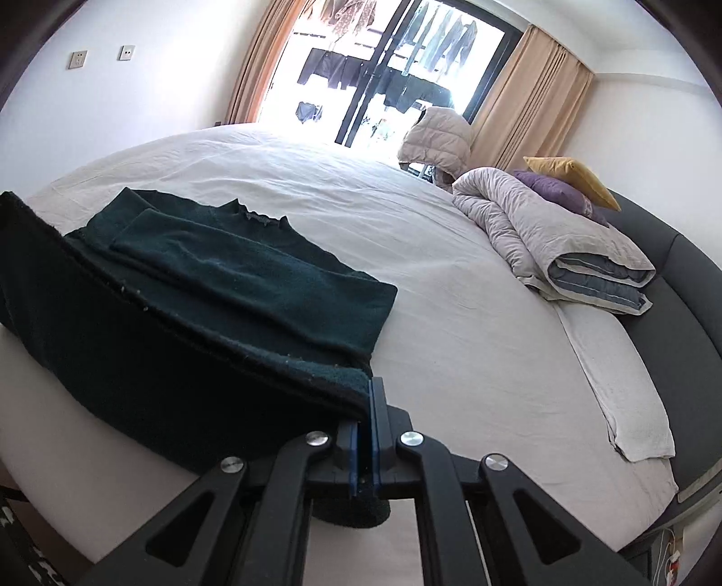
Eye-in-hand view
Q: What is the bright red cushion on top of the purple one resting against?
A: The top cushion is mustard yellow, not red.
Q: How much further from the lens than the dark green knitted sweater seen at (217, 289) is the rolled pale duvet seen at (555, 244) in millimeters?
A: 396
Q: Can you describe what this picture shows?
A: A gripper holds part of a dark garment over a bed with a pale sheet, with bedding and cushions by the headboard and laundry hanging beyond a glass door.
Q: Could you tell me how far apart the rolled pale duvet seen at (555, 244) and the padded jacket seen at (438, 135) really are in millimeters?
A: 1511
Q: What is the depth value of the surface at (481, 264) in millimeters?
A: 715
